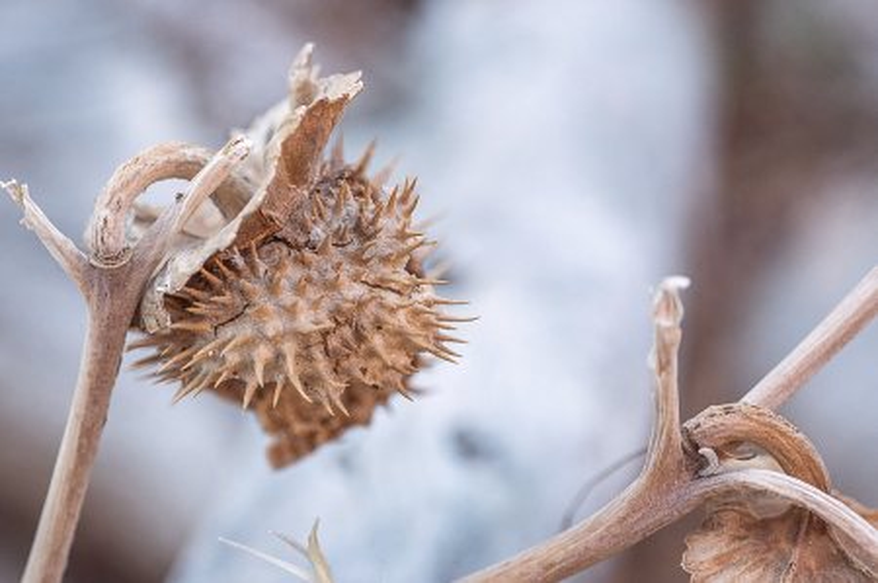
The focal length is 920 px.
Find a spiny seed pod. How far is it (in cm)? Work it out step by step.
Location: (305, 307)
Edge pixels: (176, 400), (414, 197)
Size in pixels = √((414 - 176)² + (400 - 197)²) = 313 px
Physical size ≈ 3.7 cm
Distance = focal length × physical size / size in pixels = 920 × 3.7 / 313 = 10.9 cm
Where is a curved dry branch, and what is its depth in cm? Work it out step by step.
Location: (143, 180)
Edge pixels: (92, 223), (239, 174)
Size in pixels = √((239 - 92)² + (223 - 174)²) = 155 px
Physical size ≈ 1.8 cm
Distance = focal length × physical size / size in pixels = 920 × 1.8 / 155 = 10.7 cm
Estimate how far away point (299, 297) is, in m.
0.106
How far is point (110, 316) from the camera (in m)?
0.106
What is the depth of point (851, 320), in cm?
11.4
